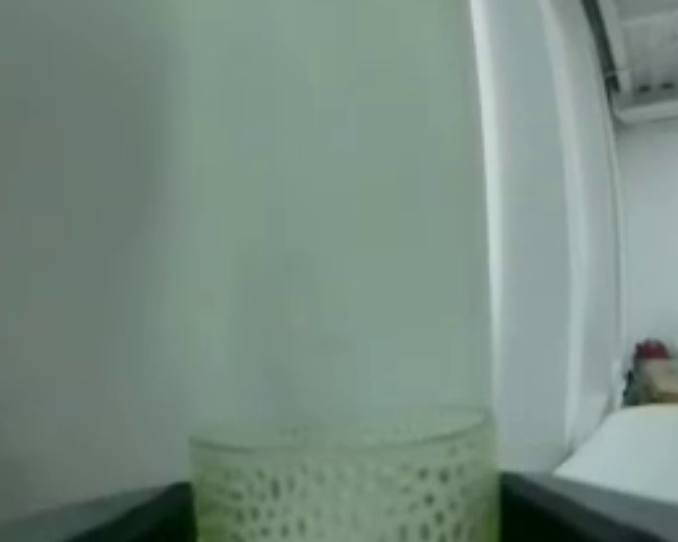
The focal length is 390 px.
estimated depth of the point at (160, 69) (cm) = 28.9
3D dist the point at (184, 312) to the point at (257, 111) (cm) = 20.2
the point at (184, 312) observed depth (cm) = 29.5
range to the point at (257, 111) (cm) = 36.0
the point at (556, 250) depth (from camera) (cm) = 97.1
